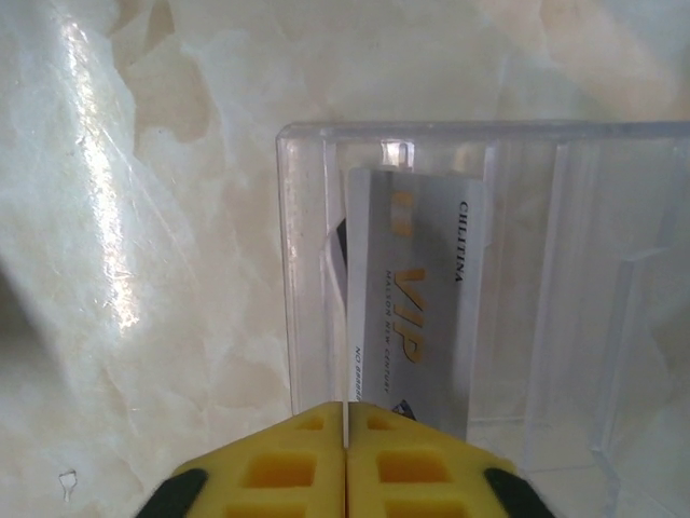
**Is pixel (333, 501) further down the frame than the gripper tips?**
yes

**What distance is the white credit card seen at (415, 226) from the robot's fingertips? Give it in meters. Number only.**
0.047

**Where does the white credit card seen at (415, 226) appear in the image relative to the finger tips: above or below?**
above

